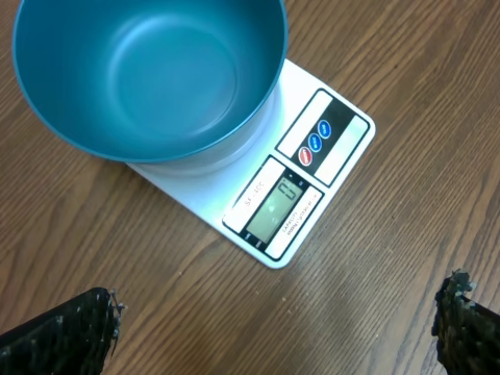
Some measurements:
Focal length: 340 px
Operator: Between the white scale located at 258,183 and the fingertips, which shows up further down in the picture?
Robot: the fingertips
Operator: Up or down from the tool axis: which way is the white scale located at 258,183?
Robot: down
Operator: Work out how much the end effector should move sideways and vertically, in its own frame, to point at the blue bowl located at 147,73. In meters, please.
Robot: 0.104 to the left, 0.037 up
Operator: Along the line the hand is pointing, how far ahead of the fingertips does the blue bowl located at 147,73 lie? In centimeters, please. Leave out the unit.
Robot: 20.9
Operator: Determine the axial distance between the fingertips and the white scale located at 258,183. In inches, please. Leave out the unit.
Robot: 6.8
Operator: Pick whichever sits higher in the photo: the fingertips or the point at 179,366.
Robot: the fingertips
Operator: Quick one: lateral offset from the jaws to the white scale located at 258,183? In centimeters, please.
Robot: 1.6 to the left
